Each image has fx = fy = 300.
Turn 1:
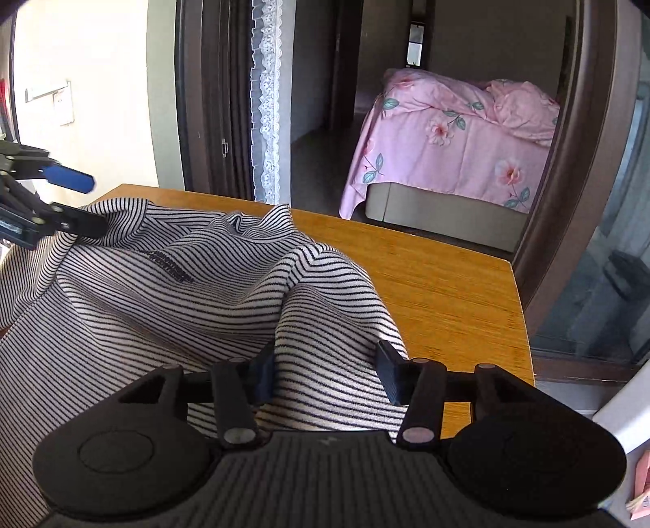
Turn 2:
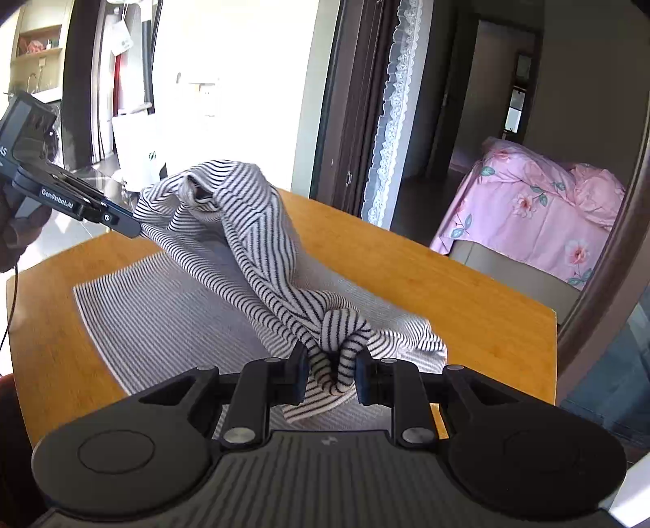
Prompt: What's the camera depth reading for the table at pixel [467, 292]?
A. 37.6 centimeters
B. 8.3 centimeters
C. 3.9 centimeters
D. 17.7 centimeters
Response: A.

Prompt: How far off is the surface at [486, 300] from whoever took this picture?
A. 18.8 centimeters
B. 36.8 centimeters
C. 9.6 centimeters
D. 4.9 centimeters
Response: B.

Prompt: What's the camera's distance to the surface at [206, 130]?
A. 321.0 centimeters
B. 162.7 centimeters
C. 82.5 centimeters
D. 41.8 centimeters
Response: C.

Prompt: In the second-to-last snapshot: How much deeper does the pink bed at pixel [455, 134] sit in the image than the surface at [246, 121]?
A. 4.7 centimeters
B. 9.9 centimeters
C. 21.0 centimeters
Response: C.

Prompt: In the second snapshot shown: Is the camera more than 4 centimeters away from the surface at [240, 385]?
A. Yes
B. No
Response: A.

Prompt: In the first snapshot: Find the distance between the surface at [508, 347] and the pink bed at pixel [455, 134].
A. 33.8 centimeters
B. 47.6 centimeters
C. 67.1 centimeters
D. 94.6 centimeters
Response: D.

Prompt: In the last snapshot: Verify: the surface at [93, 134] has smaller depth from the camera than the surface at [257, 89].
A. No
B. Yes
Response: A.

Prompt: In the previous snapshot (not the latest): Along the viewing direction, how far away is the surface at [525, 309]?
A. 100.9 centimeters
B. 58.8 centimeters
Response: B.

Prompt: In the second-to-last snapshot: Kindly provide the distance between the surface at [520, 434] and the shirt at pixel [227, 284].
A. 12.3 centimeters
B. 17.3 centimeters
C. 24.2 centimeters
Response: B.

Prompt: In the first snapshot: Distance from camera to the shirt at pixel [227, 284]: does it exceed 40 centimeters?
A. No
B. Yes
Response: A.

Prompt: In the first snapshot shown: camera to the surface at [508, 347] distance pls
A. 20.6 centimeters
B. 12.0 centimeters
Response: A.

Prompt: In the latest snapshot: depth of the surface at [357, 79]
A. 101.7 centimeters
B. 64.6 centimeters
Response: B.

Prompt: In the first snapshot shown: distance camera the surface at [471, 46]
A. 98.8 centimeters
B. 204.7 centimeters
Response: B.

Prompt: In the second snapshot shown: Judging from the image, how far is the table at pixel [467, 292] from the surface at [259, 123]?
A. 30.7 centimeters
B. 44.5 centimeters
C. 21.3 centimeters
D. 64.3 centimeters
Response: D.

